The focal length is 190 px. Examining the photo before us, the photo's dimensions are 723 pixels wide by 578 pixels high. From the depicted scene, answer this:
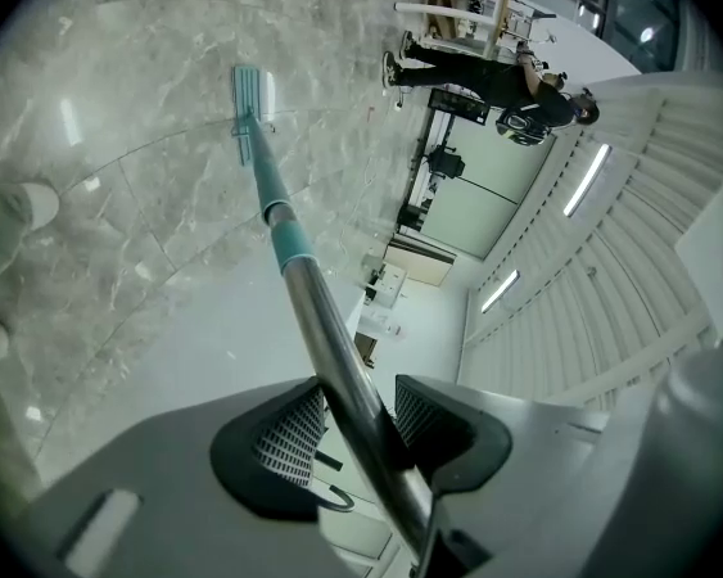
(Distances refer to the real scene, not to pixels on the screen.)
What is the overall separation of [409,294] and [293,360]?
15.274 feet

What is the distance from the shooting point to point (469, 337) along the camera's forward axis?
161.93 inches

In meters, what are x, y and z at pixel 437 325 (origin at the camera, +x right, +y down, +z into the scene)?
(1.851, 0.899, 4.523)

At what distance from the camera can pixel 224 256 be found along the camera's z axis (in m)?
0.69

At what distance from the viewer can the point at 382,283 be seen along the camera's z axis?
15.131ft

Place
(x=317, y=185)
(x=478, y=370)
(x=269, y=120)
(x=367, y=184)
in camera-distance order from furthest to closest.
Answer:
(x=478, y=370) → (x=367, y=184) → (x=317, y=185) → (x=269, y=120)

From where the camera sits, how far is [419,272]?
17.117 ft

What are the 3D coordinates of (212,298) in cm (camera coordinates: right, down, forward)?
(-58.2, 3.9, 64.8)

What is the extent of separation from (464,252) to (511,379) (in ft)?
11.70

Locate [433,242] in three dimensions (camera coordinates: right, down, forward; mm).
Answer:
(2007, -1308, 5138)

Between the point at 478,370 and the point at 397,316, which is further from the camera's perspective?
the point at 397,316

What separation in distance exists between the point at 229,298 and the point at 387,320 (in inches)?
154.83

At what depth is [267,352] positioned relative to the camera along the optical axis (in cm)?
56.9

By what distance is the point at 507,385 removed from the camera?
2394mm

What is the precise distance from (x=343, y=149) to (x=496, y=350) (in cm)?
395.6

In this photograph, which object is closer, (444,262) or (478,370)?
(478,370)

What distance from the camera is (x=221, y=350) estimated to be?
541 mm

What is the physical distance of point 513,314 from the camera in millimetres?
3117

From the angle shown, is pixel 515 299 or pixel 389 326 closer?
pixel 515 299

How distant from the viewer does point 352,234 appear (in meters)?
2.07

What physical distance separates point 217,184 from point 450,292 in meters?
5.61

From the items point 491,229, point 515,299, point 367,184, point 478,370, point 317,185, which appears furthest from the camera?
point 491,229

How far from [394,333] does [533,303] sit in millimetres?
2793
